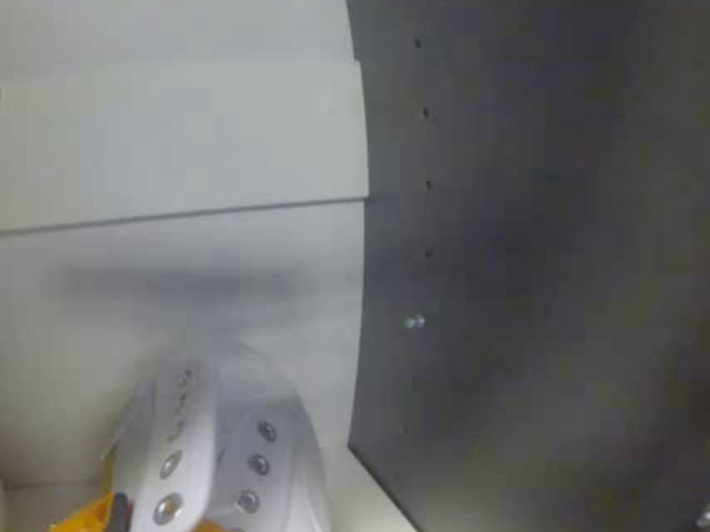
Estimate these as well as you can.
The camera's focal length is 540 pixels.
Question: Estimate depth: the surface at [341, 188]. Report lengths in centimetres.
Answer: 24.7 centimetres

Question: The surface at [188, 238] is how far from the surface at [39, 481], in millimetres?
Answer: 164 millimetres

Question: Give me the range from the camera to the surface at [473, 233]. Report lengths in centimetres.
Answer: 18.7 centimetres

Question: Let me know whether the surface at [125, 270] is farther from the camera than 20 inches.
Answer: No

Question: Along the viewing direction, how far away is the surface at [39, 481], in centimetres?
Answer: 22.2 centimetres

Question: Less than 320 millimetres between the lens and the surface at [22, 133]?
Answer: Yes

